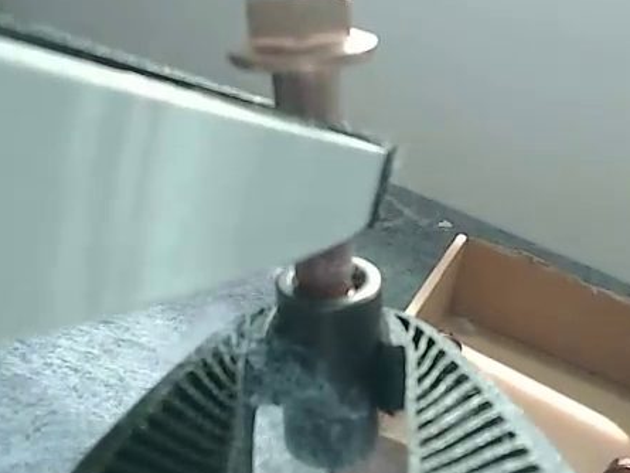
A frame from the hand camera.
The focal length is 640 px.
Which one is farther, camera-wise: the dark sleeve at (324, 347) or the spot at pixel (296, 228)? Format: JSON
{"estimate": "dark sleeve at (324, 347)"}

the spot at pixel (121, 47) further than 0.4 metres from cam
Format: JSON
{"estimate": true}

